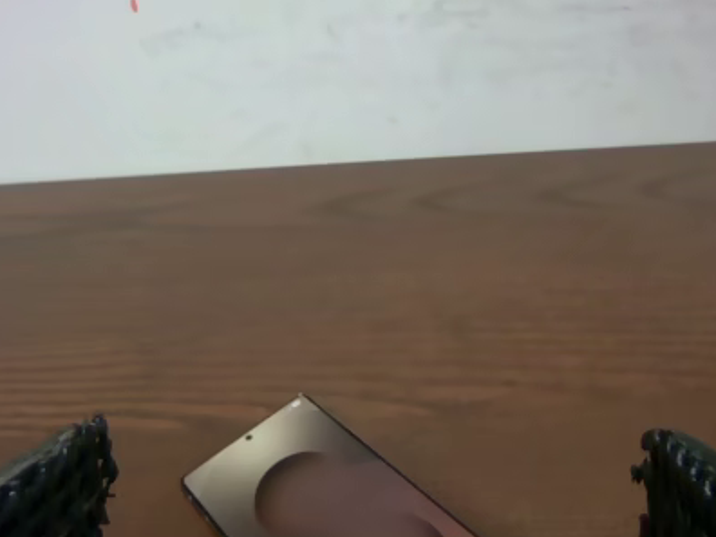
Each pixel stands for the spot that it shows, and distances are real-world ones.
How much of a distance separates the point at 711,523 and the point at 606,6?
0.562 metres

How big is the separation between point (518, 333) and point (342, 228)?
0.602 feet

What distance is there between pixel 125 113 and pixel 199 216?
14.3 cm

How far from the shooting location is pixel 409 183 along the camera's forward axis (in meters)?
0.557

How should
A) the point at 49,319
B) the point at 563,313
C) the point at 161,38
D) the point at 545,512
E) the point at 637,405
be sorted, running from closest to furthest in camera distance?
the point at 545,512 < the point at 637,405 < the point at 563,313 < the point at 49,319 < the point at 161,38

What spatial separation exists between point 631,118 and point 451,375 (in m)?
0.399

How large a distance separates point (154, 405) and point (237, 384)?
4.6 cm

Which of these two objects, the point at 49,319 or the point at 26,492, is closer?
the point at 26,492

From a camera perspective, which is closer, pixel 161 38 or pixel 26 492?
pixel 26 492

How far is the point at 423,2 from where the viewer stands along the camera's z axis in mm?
523

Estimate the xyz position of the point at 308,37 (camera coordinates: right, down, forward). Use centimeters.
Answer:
(-4.5, -21.4, 53.9)

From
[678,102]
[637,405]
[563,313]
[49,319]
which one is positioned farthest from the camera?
[678,102]

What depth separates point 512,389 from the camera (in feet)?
1.072

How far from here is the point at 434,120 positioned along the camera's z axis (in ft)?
1.912

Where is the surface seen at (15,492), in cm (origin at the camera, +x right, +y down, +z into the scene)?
(-4.3, 2.8, 7.6)

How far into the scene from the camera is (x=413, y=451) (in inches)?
11.67

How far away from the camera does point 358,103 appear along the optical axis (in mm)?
573

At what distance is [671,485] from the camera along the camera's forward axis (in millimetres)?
84

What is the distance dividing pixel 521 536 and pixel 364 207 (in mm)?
325

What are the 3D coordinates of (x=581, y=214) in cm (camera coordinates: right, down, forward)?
(18.9, -4.6, 48.6)

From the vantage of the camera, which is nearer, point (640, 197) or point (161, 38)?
point (640, 197)

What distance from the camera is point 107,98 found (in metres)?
0.570

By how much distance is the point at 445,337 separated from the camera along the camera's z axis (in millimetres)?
368
